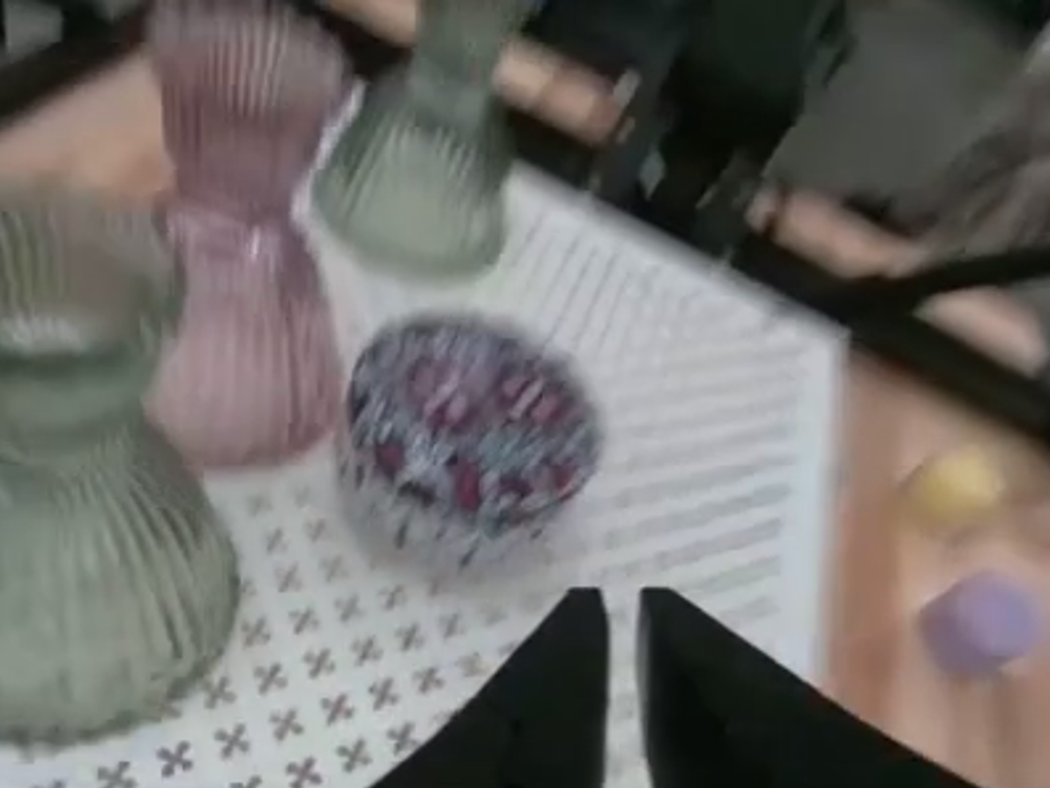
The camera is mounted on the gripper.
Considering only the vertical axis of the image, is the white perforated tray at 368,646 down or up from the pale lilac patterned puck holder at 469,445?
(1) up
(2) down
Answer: (2) down
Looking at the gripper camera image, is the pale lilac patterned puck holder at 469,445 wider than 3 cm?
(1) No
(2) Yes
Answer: (2) Yes
